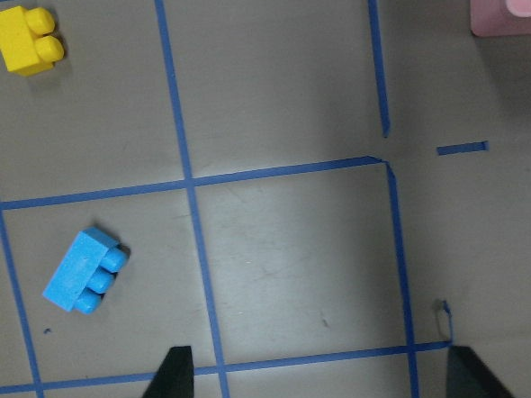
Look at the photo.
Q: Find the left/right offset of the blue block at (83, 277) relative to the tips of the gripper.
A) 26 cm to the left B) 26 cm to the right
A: A
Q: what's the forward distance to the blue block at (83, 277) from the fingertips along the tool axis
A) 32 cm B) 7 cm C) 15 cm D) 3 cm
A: A
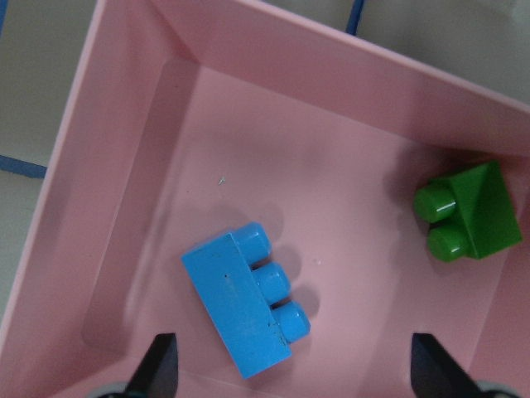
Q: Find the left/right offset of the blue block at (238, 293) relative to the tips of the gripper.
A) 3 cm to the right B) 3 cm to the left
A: B
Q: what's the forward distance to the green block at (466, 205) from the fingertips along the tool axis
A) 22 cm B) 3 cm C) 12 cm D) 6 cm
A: C
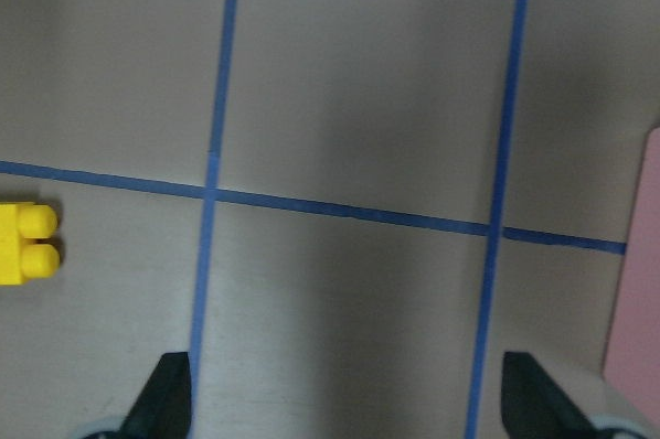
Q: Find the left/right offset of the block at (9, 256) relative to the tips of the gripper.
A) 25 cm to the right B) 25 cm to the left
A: B
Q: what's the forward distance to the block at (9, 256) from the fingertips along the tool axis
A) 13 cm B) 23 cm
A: B
